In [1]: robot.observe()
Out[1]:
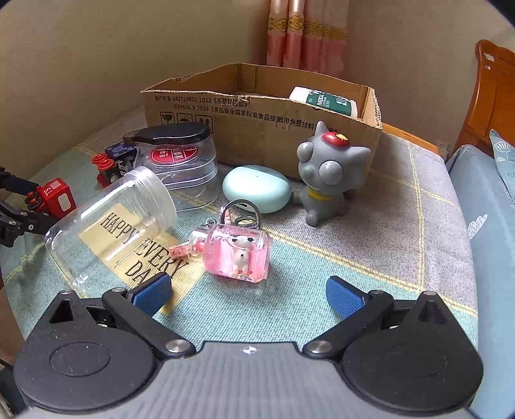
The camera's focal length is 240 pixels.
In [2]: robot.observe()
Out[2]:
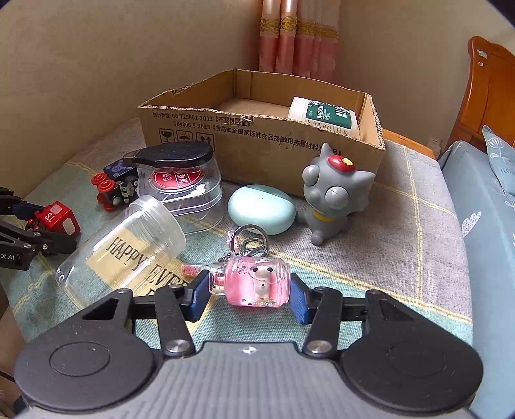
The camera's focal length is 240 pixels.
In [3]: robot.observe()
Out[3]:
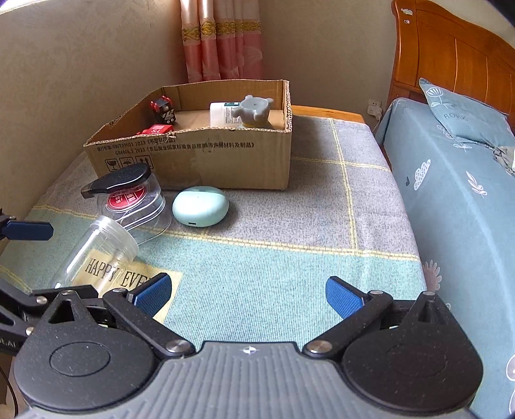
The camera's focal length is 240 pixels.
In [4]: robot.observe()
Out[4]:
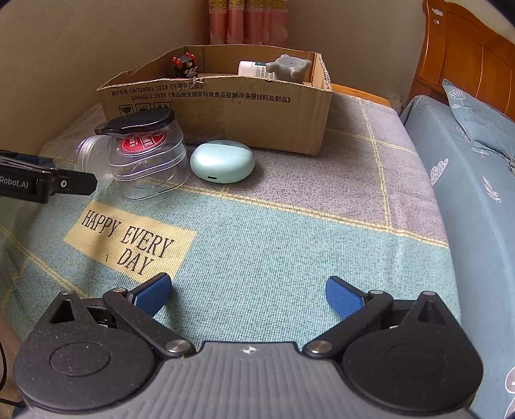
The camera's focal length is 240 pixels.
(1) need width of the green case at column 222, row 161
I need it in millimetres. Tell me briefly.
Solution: 59mm or so.
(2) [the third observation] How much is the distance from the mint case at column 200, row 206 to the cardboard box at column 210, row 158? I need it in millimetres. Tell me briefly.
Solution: Estimated: 54mm.
